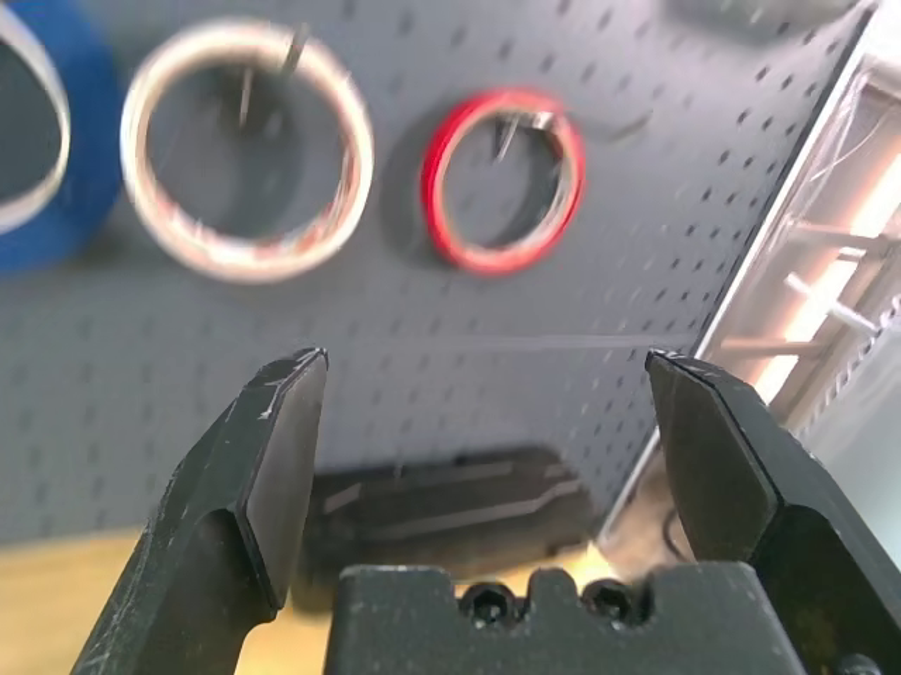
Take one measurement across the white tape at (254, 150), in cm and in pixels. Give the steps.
True span ≈ 8.9 cm
Endpoints: (121, 150), (373, 150)
Span in pixels = 373 − 121 = 252 px
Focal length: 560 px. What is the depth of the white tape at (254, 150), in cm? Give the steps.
Distance from the camera = focal length × true span ÷ span in pixels = 560 × 8.9 ÷ 252 = 19.8 cm
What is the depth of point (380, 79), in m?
0.241
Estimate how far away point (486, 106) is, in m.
0.253
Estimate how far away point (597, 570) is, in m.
0.364
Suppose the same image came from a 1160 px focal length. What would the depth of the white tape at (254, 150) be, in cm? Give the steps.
Distance from the camera = focal length × true span ÷ span in pixels = 1160 × 8.9 ÷ 252 = 41.0 cm
